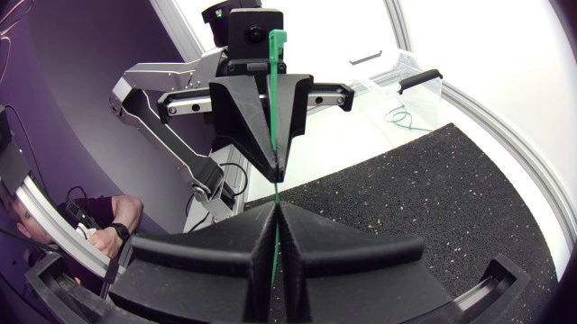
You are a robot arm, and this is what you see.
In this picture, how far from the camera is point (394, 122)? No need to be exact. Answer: Close to 51 centimetres.
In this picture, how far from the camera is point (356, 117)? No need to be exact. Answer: Close to 62 centimetres.
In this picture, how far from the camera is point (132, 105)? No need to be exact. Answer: Close to 33 centimetres.
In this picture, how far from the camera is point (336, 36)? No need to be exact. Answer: Close to 62 centimetres.
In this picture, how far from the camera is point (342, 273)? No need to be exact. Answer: Close to 4 centimetres.
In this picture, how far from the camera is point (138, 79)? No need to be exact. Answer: Close to 29 centimetres.
